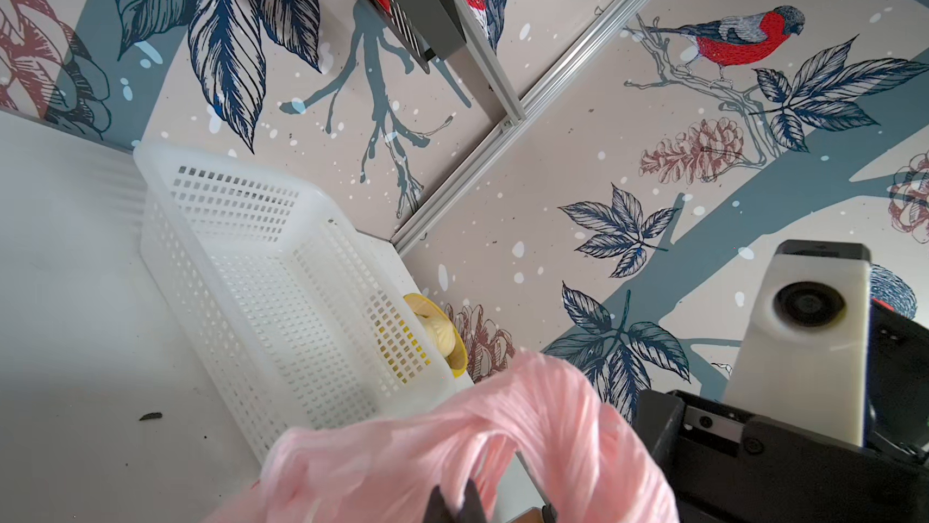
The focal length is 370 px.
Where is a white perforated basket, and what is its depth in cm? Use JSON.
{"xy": [305, 334], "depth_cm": 47.6}
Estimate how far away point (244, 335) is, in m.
0.28
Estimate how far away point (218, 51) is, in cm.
47.5
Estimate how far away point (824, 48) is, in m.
0.61
